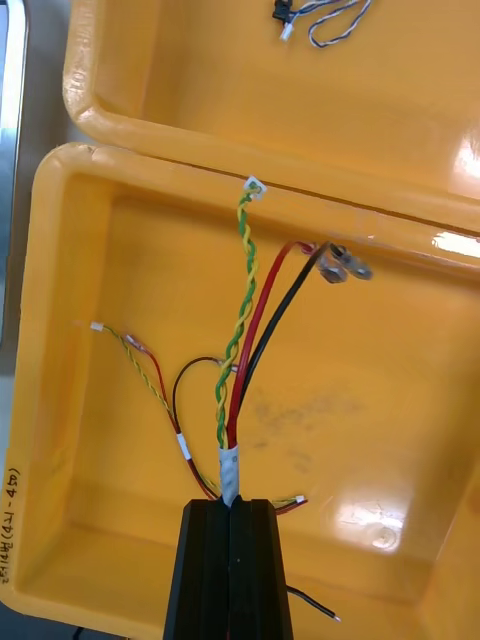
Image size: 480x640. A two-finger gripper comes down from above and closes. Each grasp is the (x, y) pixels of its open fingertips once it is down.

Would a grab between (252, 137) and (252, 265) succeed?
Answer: No

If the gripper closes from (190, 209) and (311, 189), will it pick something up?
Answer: Yes

